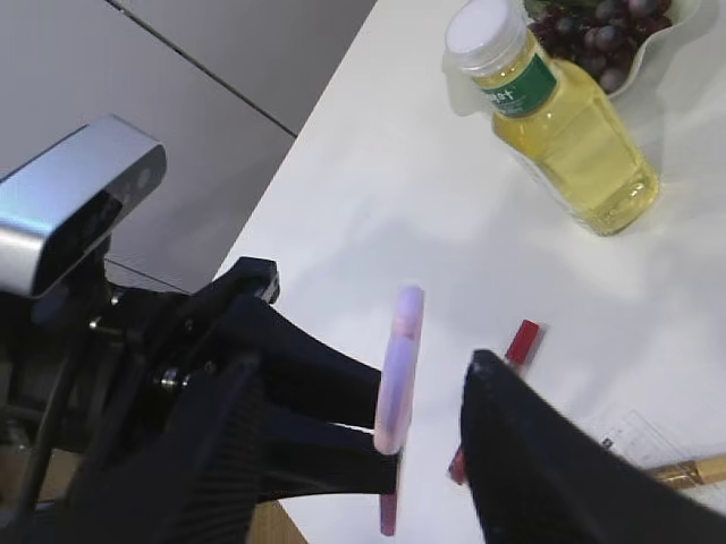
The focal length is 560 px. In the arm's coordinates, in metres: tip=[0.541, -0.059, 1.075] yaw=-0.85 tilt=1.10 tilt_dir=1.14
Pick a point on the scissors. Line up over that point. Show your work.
Scissors: at (398, 364)
Where the gripper would land: (674, 491)
Offset right in the image ≈ -0.009 m
Offset up in the image ≈ 0.009 m
Image right, in the arm's axes = (cos(yaw), sin(yaw)) = (cos(-0.85), sin(-0.85)) = (0.660, -0.751)
Image up, in the arm's axes = (-sin(yaw), cos(yaw)) = (0.751, 0.660)
Move = offset right × image right + offset up × image up = -0.009 × (0.660, -0.751) + 0.009 × (0.751, 0.660) = (0.001, 0.013) m
New position = tip + move = (0.541, -0.059) + (0.001, 0.013) = (0.542, -0.046) m
Length of the move = √(0.001² + 0.013²) = 0.013 m
Lined up before the move (within 0.02 m)? 0.013 < 0.02, so yes
